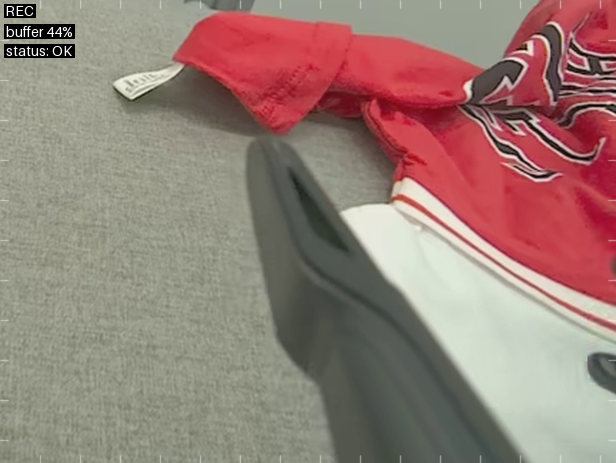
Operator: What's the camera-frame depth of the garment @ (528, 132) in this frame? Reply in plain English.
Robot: 37.2cm, roughly.
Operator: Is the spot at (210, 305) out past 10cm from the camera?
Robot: yes
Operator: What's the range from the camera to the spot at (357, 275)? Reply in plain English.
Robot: Approximately 8.6cm.
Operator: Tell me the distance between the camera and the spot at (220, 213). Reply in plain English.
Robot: About 26.7cm.
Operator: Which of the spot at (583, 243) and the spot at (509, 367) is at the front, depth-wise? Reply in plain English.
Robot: It's the spot at (509, 367).
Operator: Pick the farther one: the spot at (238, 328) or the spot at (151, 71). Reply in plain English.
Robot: The spot at (151, 71) is the more distant one.
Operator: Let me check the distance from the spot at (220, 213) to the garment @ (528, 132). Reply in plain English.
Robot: It's about 17.5cm.
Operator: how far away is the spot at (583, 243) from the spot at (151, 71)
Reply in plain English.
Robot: Just about 19.8cm.
